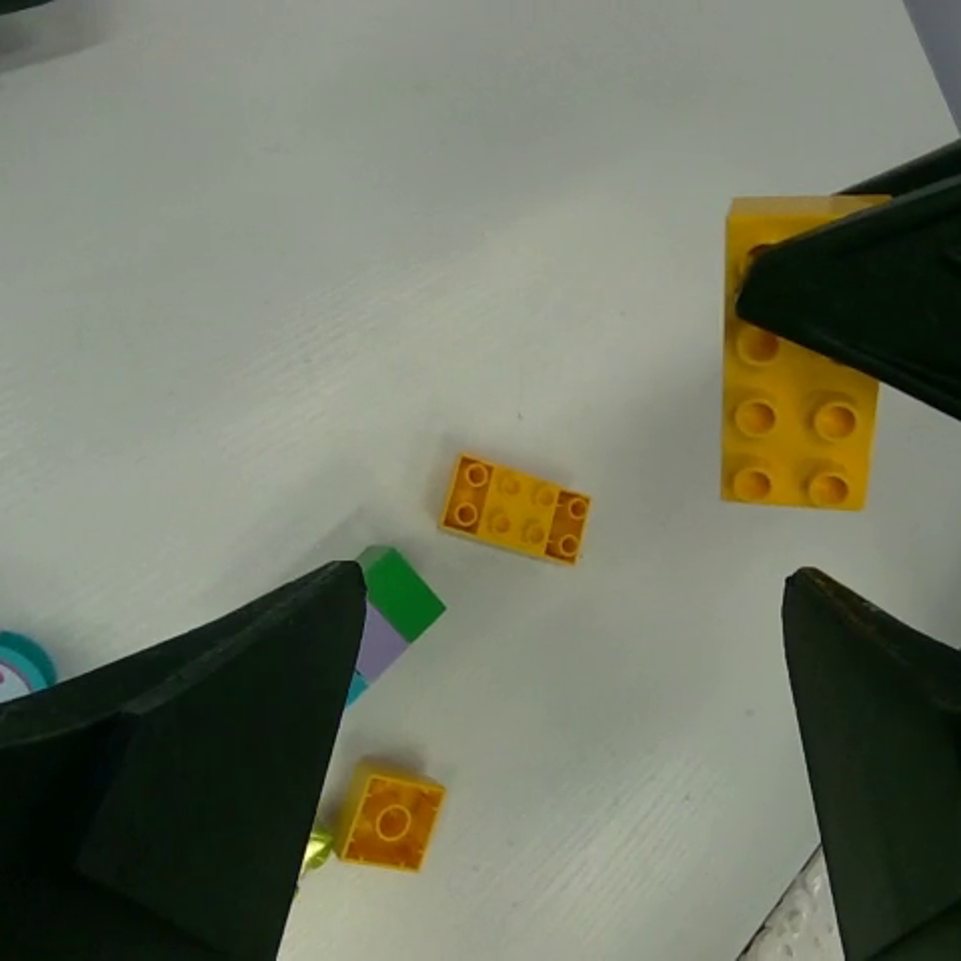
How far forward is the yellow brick at (797,419), measured from the fingertips along where the gripper points?
=> 1.1 inches.
Given the gripper's current pointing direction, how far ahead of the fingertips is the green brick at (401,595)?
=> 2.7 inches.
to reach the green brick at (401,595) do the jaws go right?
=> No.
How much left-right adjustment before the fingers are lined up with the yellow brick at (797,419)?
=> 1.8 inches to the right.
